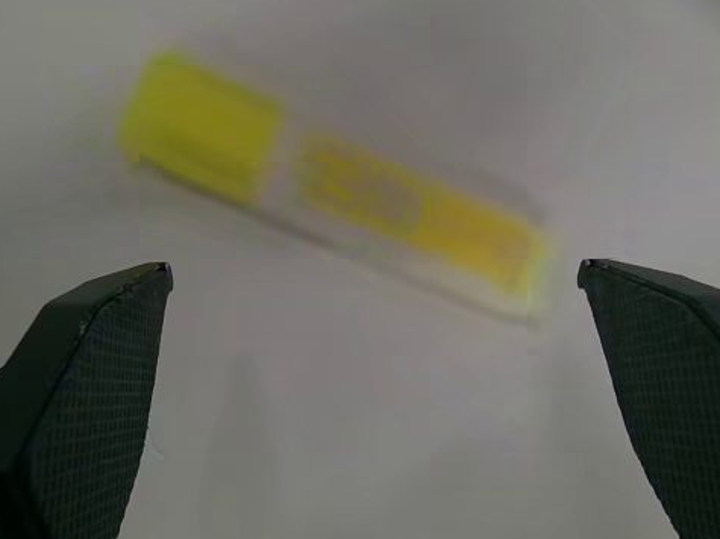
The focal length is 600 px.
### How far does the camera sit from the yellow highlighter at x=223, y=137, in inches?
Maybe 5.8 inches.

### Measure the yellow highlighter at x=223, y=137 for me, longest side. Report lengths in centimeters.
My estimate is 11.7 centimeters.

